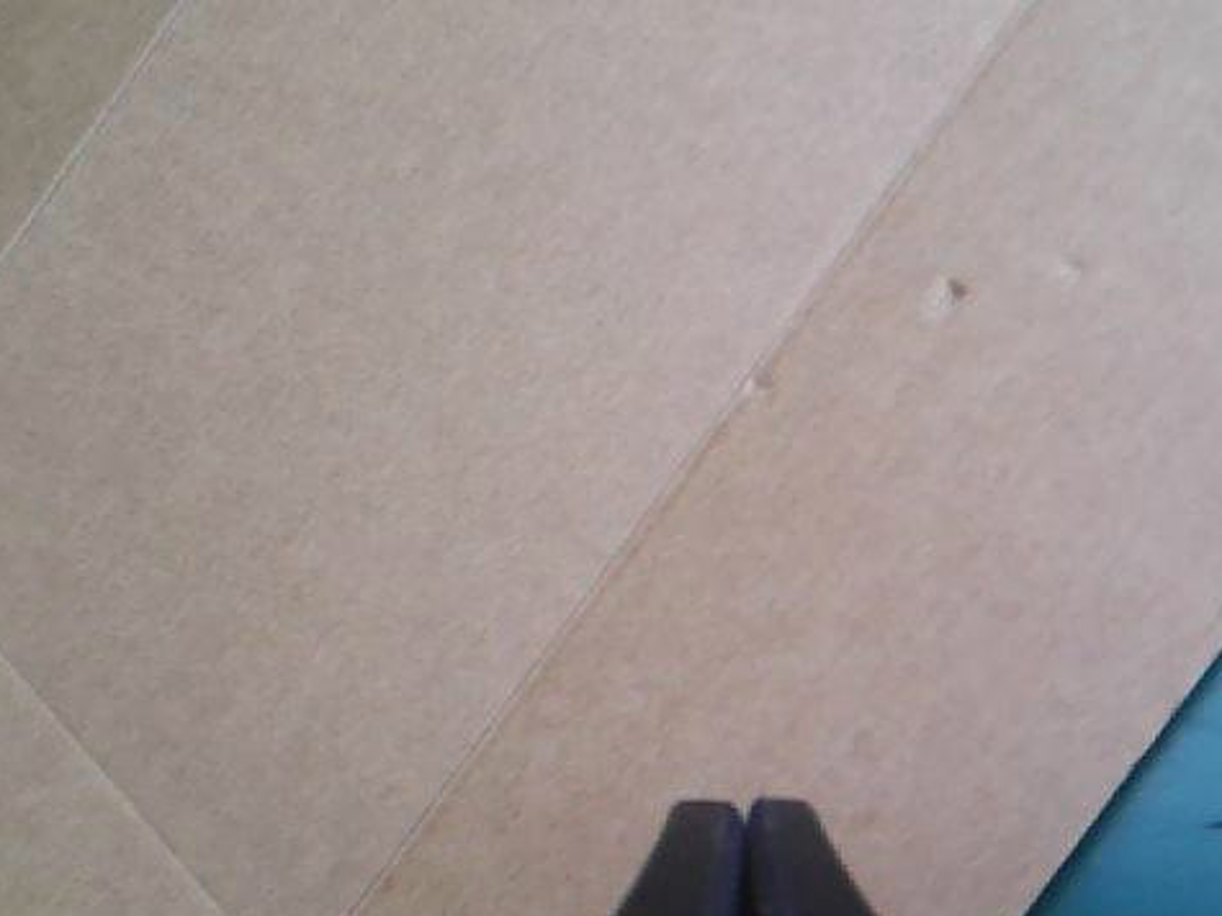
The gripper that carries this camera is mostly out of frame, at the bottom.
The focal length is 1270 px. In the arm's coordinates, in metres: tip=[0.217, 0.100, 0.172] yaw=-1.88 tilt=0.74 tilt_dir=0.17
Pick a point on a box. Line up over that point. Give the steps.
Box: at (554, 387)
Where the gripper would land: (955, 908)
Gap right in the image: about -0.081 m
Gap up in the image: about 0.102 m
Image right, in the arm's axes = (cos(yaw), sin(yaw)) = (cos(-1.88), sin(-1.88)) = (-0.304, -0.953)
Image up, in the arm's axes = (-sin(yaw), cos(yaw)) = (0.953, -0.304)
Move = gap right * image right + gap up * image up = -0.081 * (-0.304, -0.953) + 0.102 * (0.953, -0.304) = (0.122, 0.046) m
Target = tip + move = (0.217, 0.100) + (0.122, 0.046) = (0.339, 0.146) m
Length of the move = sqrt(0.122^2 + 0.046^2) = 0.130 m
Already lined up (within 0.02 m)? 0.130 >= 0.02, so no
